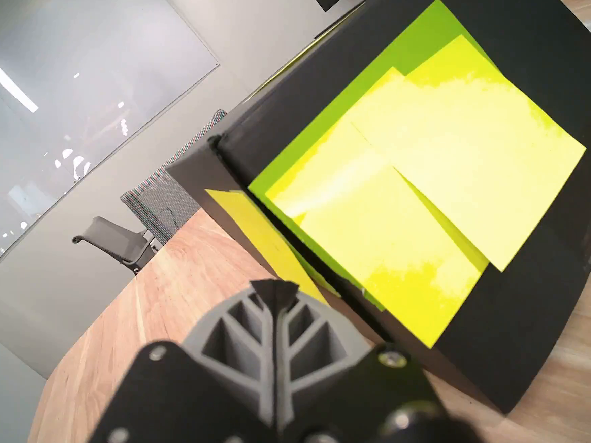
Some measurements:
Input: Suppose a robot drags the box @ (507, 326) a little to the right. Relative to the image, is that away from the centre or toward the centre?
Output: Away from the centre
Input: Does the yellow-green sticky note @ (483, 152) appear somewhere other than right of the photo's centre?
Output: No
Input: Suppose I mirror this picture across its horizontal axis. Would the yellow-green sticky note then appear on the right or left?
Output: Right
